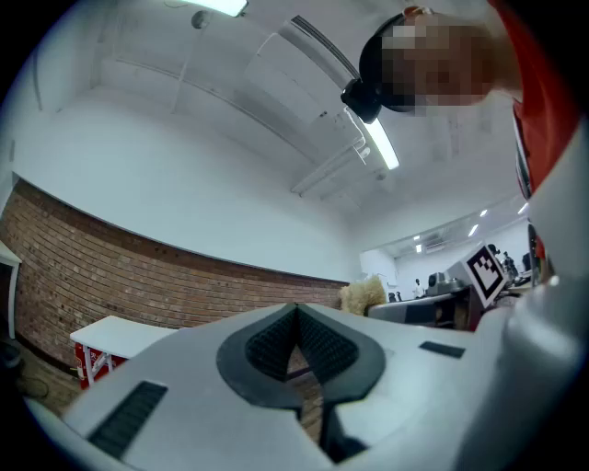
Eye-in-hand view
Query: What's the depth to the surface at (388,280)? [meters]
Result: 4.034 meters
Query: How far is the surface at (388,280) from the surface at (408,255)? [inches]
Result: 42.9 inches
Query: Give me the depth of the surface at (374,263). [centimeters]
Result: 375.5 centimeters
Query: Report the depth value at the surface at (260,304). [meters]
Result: 1.525 meters
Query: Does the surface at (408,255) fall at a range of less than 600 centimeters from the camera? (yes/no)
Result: yes
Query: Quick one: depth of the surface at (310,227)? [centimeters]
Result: 243.4 centimeters
